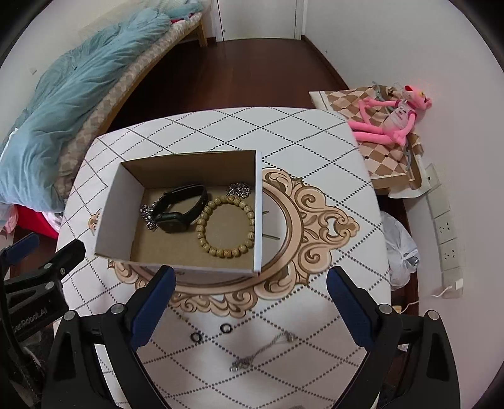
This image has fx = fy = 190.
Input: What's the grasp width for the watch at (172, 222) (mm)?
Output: 73
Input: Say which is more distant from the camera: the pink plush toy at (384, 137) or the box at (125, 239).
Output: pink plush toy
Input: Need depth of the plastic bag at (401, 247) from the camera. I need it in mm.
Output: 468
